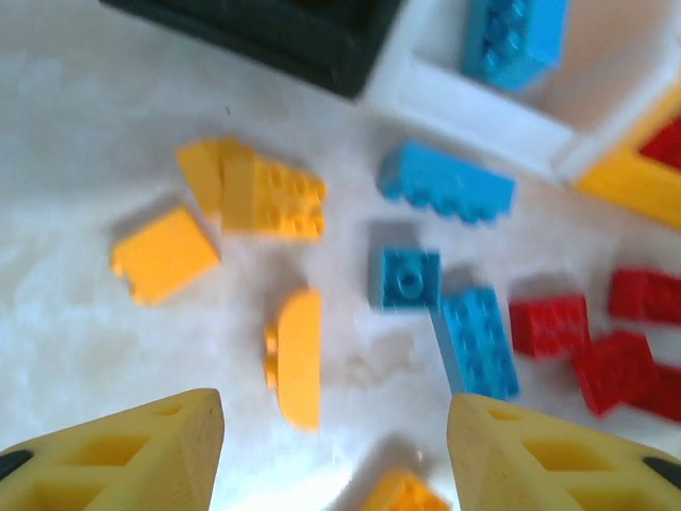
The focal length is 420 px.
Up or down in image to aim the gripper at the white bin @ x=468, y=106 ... Up.
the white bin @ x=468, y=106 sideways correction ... Right by 61mm.
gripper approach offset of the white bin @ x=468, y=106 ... 137mm.
